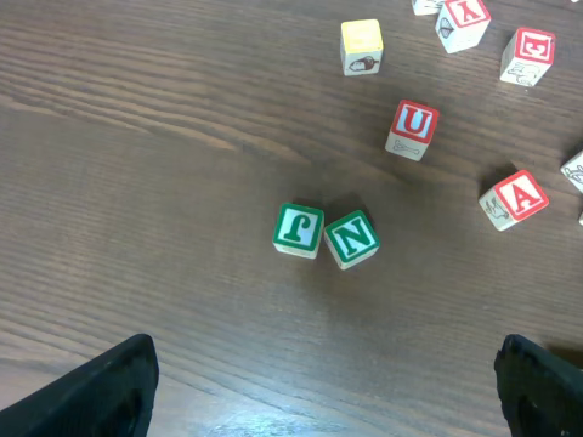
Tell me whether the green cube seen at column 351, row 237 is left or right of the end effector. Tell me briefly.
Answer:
From what I can see, right.
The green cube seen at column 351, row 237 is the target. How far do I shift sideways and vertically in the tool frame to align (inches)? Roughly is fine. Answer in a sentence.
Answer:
You'd move 1 inch to the right and 2 inches down.
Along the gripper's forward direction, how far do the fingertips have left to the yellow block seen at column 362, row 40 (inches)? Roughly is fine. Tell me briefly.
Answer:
11 inches from the fingertips.
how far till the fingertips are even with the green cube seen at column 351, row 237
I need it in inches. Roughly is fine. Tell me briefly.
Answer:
About 6 inches.
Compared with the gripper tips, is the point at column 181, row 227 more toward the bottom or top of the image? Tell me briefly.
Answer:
The point at column 181, row 227 is closer to the top edge than the gripper tips.
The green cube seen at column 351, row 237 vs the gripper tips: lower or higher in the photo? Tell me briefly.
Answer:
In the photo, the green cube seen at column 351, row 237 appears higher than the gripper tips.
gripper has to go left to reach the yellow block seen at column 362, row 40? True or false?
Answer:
False
